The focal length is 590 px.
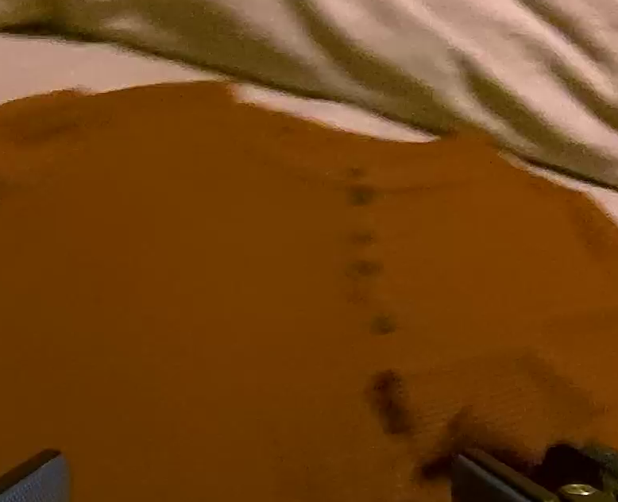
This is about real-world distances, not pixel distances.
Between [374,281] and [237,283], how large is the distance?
0.072 meters

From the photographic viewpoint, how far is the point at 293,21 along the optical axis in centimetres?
44.4

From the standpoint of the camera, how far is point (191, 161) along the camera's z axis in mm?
352

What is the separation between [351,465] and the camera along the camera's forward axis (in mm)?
216

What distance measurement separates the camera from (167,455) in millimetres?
206

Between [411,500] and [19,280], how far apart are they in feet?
0.635

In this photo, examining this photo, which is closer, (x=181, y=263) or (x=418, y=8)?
(x=181, y=263)

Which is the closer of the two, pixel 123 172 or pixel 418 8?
pixel 123 172

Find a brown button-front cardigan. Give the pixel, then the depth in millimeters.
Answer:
(138, 294), 262 millimeters

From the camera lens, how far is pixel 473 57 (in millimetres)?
455

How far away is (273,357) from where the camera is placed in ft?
0.834

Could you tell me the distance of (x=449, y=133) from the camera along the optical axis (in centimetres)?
47.4

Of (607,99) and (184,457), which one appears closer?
(184,457)

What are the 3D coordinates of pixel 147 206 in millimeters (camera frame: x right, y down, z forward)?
(-86, -25, 311)

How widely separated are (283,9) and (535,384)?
1.089 ft

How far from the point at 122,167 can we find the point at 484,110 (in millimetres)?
295

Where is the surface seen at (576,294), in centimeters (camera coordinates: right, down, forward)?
(17.2, 2.4, 35.3)

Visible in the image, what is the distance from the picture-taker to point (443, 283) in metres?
0.320
